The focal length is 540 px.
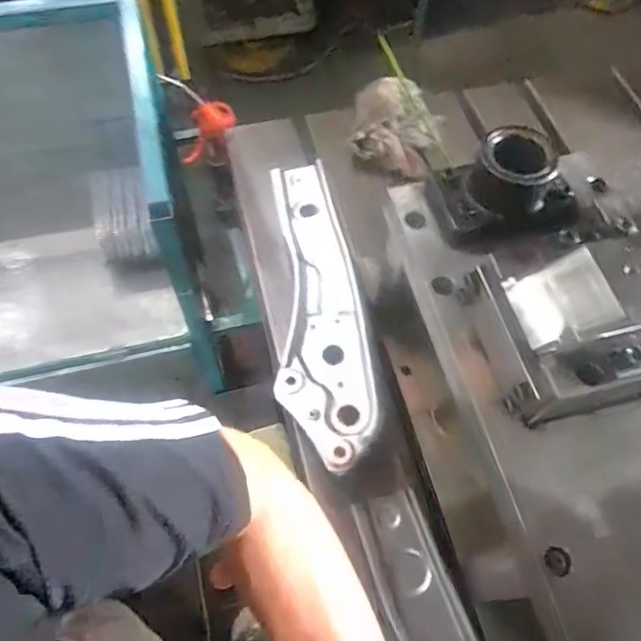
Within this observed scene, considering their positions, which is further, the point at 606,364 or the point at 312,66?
the point at 312,66

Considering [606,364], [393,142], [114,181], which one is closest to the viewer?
[606,364]

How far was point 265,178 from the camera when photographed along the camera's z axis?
924 millimetres

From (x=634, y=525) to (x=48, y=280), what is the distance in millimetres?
1236

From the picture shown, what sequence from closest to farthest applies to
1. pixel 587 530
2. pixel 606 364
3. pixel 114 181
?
pixel 606 364 < pixel 587 530 < pixel 114 181

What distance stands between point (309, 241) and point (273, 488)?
0.432m

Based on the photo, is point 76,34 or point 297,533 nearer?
point 297,533

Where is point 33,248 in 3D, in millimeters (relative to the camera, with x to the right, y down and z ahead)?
(-672, -168, 1276)

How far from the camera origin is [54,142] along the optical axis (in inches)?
53.58

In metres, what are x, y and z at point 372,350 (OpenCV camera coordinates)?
(0.065, 0.037, 0.681)

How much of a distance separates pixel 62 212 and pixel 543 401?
143.3 cm

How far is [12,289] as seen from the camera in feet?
4.142

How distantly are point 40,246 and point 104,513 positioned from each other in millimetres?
1197

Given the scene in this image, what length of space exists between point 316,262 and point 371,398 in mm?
201

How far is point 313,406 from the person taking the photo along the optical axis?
598 mm

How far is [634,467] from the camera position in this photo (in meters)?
0.427

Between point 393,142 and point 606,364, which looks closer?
point 606,364

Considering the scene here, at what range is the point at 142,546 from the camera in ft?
0.862

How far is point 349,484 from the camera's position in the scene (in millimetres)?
610

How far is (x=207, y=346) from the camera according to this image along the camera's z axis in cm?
124.6

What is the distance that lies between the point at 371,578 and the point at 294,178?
52.7 cm

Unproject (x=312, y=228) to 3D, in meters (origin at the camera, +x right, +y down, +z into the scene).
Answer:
(-0.011, -0.122, 0.728)

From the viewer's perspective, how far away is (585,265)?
398 mm
